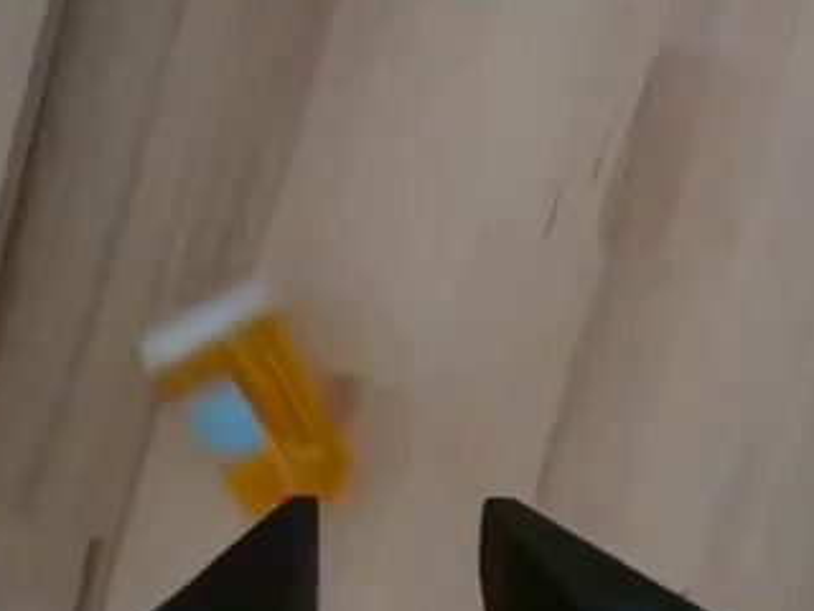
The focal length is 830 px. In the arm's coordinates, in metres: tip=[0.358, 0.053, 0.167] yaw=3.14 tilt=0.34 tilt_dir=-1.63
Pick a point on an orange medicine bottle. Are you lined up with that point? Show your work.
Orange medicine bottle: at (253, 411)
Going straight down, the gripper lands at: (360, 453)
Error right in the picture ≈ -0.036 m
Error up in the picture ≈ 0.015 m
Picture right, in the arm's axes = (cos(yaw), sin(yaw)) = (cos(3.14), sin(3.14)) = (-1.000, 0.002)
Picture up, in the arm's axes = (-sin(yaw), cos(yaw)) = (-0.002, -1.000)
Move = error right × picture right + error up × picture up = -0.036 × (-1.000, 0.002) + 0.015 × (-0.002, -1.000) = (0.036, -0.015) m
Goal = tip + move = (0.358, 0.053) + (0.036, -0.015) = (0.394, 0.038) m
Length of the move = √(0.036² + (-0.015)²) = 0.039 m
Lined up (within 0.02 m)? 0.039 ≥ 0.02, so no
